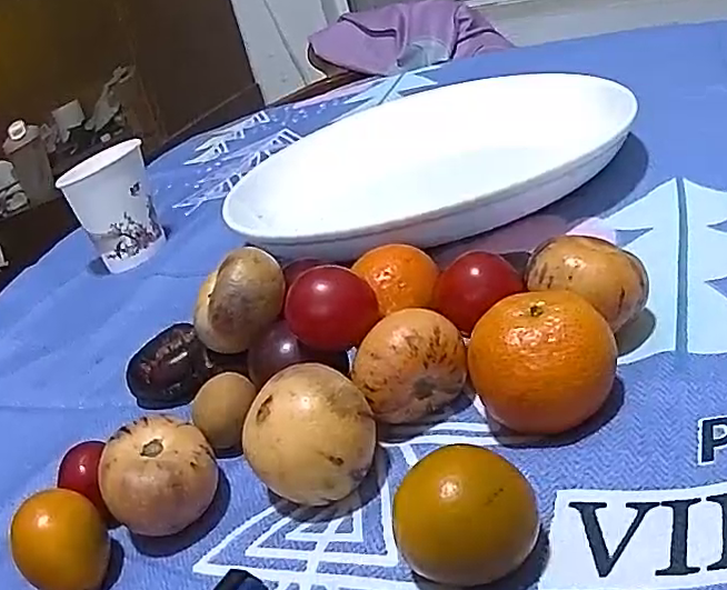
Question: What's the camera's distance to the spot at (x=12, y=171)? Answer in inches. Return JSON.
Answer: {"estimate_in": 55.2}

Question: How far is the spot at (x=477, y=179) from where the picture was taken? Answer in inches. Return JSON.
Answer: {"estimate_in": 15.9}

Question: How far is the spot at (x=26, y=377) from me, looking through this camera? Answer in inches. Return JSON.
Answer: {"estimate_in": 15.8}

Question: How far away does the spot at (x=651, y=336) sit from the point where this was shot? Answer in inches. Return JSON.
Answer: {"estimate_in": 9.2}

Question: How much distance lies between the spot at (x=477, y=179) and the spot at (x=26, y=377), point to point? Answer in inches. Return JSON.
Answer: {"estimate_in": 12.1}

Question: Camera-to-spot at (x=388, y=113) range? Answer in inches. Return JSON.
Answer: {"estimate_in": 20.4}

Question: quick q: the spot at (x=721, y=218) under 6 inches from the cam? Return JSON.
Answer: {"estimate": false}

